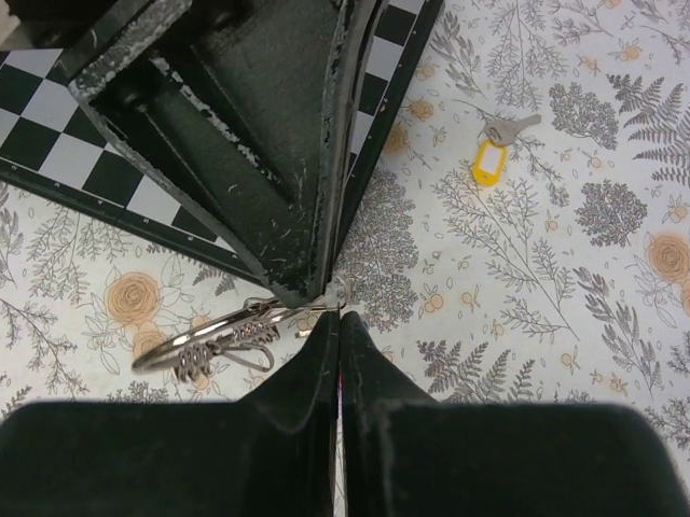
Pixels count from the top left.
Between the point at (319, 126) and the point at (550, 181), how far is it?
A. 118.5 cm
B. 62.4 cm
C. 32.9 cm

C

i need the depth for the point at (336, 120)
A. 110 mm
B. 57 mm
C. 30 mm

A

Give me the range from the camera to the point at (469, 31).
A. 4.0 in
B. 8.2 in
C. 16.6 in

C

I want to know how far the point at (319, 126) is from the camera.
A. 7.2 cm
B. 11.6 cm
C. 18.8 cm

B

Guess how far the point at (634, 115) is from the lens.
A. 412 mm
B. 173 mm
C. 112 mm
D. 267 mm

A

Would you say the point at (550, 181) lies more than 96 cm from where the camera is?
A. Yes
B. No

B

